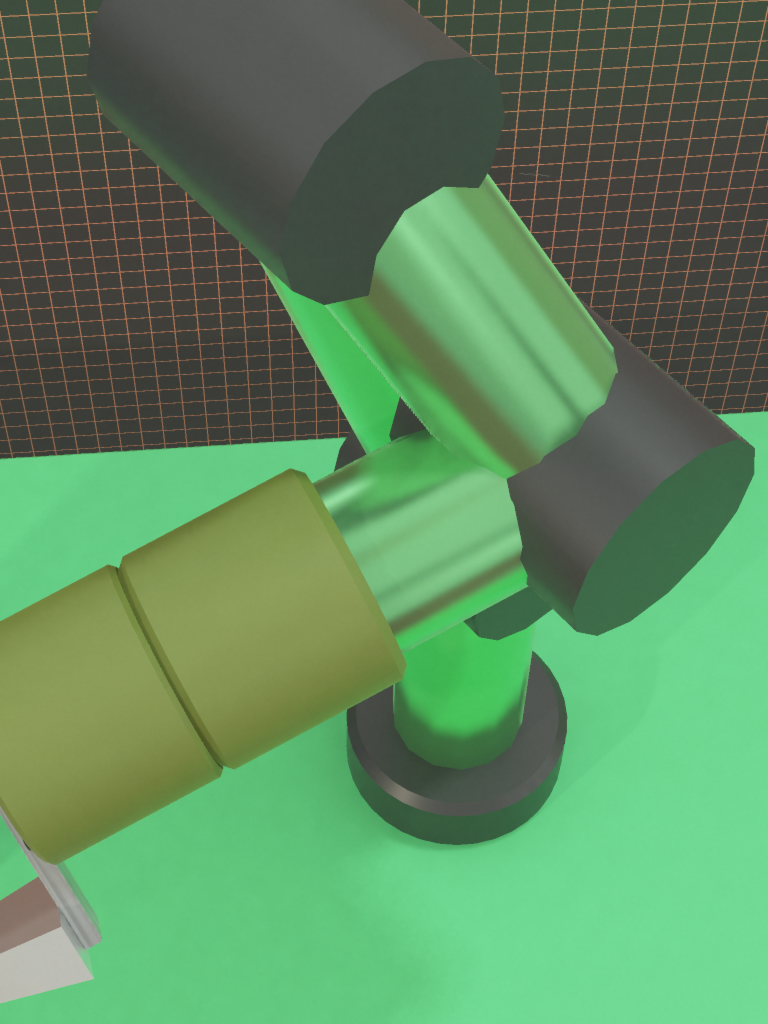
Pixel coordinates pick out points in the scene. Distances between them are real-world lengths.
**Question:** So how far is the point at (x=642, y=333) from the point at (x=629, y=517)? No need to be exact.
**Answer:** 663 millimetres or so.

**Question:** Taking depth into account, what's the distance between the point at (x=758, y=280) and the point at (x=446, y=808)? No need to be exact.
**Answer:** Straight line: 444 millimetres.

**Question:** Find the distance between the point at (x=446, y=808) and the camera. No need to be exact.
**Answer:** Close to 856 millimetres.

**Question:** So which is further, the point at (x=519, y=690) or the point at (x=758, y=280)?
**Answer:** That's the point at (x=758, y=280).

